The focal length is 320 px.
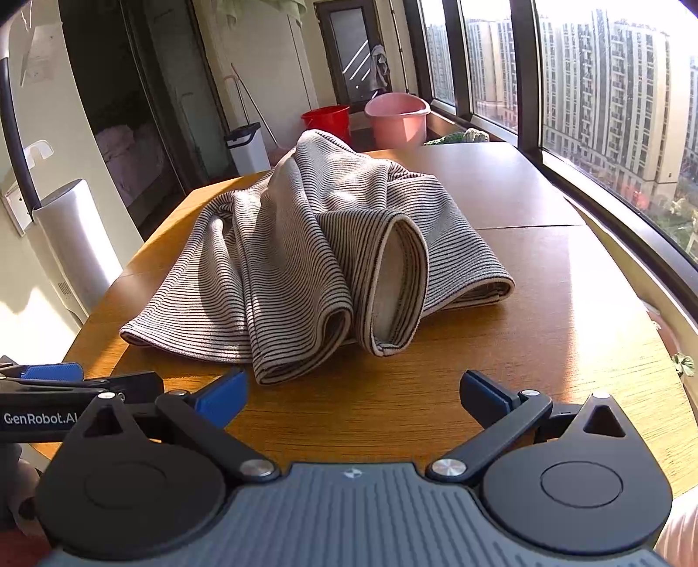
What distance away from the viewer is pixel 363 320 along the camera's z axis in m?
0.178

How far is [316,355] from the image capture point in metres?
0.205

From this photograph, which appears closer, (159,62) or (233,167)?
(159,62)

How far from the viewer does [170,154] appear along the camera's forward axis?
4.509 feet

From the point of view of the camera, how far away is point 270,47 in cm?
177.1

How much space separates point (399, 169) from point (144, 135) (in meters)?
2.360

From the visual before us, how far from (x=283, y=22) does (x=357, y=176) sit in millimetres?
2319

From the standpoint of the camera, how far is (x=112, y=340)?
29.1 cm

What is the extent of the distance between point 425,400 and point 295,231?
0.162 metres

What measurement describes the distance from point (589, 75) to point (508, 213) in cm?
96.1

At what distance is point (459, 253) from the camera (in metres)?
0.234

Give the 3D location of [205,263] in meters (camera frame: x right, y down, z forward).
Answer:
(-0.166, -0.039, 0.338)

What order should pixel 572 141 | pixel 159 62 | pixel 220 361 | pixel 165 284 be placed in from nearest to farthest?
pixel 220 361 < pixel 165 284 < pixel 572 141 < pixel 159 62

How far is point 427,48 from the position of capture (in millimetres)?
1844

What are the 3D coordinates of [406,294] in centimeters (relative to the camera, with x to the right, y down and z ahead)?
(3.2, -0.2, 19.7)

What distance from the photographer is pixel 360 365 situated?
8.40 inches

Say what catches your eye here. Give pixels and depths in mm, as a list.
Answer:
- garment (306,244): 231 mm

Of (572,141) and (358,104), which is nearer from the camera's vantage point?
(572,141)
